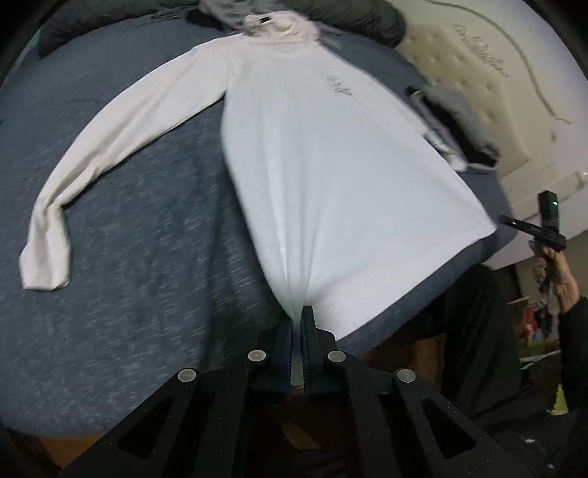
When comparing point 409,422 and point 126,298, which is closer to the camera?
point 409,422

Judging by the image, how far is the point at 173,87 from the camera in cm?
26.5

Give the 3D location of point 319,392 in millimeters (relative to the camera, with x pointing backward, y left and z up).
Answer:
(-67, -8, -47)

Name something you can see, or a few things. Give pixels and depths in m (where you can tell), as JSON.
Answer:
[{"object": "tufted headboard", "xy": [477, 66]}, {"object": "blue bed", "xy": [128, 294], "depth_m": 0.179}, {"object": "dark grey blanket", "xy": [349, 14]}, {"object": "white long-sleeved hooded shirt", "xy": [330, 183]}]

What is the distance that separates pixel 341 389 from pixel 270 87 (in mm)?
454

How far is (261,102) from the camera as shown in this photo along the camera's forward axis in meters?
0.317

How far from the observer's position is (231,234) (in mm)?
239

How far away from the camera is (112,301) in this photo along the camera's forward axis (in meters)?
0.170

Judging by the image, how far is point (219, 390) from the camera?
6.1cm

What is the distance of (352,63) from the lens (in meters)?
0.546

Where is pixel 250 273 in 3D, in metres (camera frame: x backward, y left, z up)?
(-0.230, 0.046, -0.022)

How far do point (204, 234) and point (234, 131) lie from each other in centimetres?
15.7

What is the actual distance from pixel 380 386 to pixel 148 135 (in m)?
0.357

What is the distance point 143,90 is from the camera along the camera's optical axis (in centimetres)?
24.1

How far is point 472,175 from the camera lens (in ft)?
1.764

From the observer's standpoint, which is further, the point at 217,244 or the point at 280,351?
the point at 217,244

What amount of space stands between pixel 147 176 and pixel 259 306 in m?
0.207

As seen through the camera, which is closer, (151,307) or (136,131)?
(151,307)
